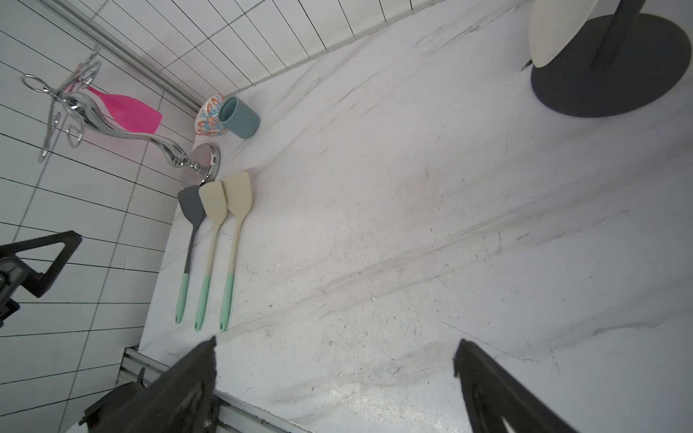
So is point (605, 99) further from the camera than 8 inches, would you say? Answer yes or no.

Yes.

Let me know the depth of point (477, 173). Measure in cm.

About 34.4 centimeters.

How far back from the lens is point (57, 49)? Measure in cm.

About 57.7 centimeters.

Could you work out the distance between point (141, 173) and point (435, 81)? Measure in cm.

About 79.9 centimeters.

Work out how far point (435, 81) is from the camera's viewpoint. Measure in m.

About 0.415 meters.

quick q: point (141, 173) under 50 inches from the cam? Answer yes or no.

Yes.

